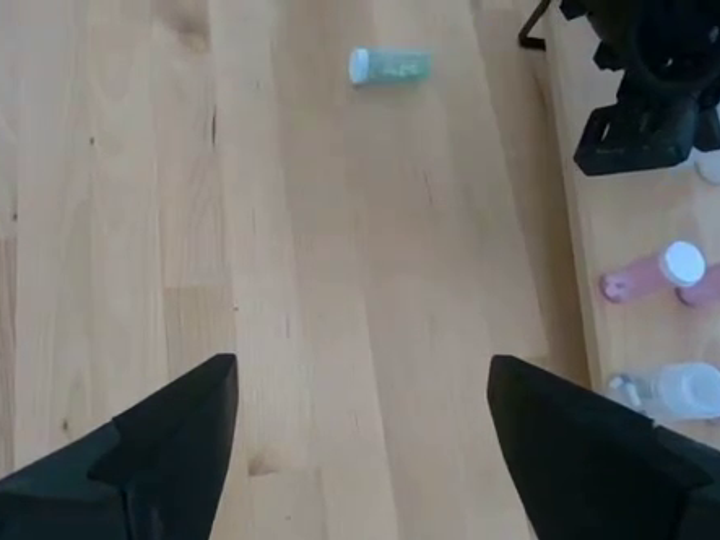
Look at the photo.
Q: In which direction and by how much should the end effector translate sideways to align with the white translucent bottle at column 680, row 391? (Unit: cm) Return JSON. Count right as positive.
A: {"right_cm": 19.6}
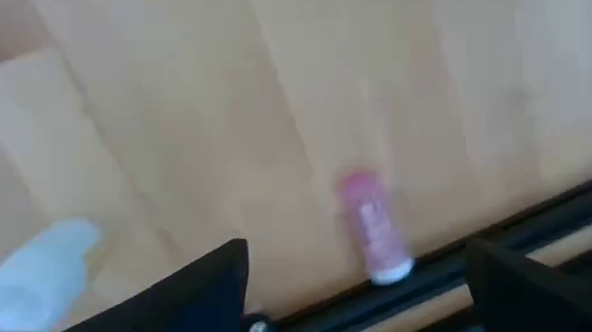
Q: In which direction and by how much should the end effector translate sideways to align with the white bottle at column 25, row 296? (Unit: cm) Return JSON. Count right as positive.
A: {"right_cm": -12.6}
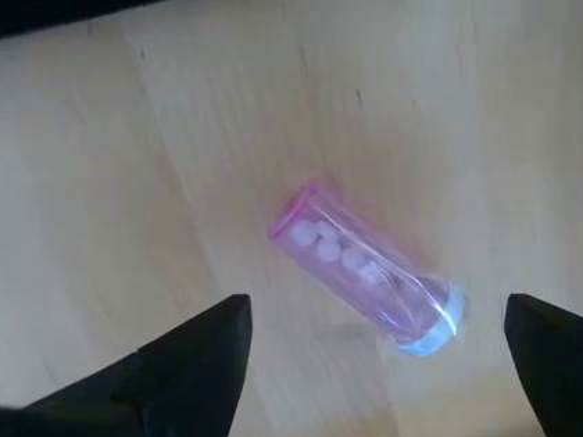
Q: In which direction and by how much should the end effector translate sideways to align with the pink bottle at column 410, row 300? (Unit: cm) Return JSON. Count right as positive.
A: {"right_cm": 1.8}
